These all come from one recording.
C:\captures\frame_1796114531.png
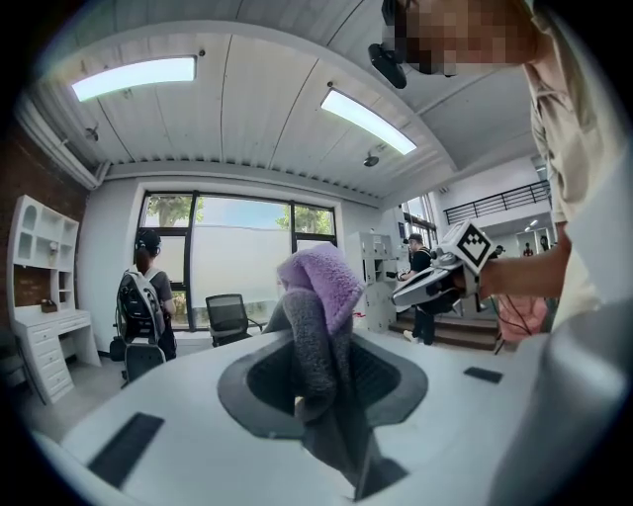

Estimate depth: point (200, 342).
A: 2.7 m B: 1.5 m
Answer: B: 1.5 m
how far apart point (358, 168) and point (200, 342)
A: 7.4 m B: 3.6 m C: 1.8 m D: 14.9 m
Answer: B: 3.6 m
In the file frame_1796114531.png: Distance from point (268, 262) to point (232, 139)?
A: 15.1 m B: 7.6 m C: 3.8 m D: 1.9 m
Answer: D: 1.9 m
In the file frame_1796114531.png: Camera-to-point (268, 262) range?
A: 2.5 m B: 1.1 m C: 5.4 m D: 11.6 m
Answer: A: 2.5 m
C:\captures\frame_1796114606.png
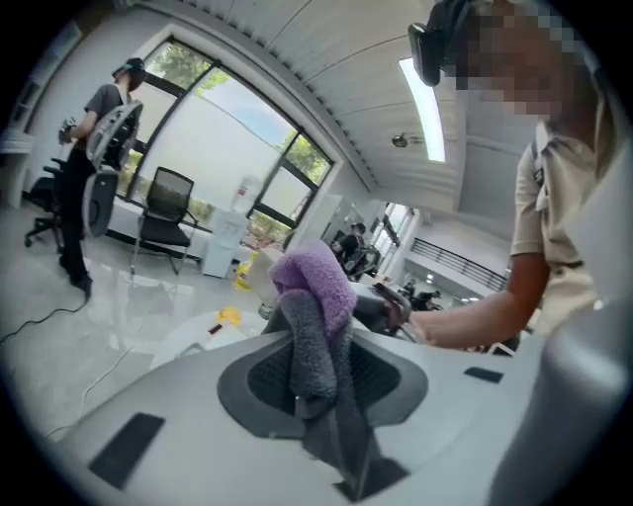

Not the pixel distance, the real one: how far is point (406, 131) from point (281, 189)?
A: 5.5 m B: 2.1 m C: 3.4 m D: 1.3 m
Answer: B: 2.1 m
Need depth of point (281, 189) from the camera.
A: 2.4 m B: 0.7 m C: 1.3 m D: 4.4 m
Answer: A: 2.4 m
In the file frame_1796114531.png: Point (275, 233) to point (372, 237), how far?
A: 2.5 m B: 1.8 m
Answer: B: 1.8 m
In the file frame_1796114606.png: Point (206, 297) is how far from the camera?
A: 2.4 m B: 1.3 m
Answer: B: 1.3 m
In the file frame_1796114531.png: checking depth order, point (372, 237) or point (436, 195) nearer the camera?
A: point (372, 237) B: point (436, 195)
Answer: A: point (372, 237)
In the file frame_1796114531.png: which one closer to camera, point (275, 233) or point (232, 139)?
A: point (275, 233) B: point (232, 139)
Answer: B: point (232, 139)
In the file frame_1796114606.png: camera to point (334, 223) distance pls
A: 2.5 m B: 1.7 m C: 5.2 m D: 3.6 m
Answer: A: 2.5 m
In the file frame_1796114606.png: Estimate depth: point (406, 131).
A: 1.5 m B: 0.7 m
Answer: A: 1.5 m
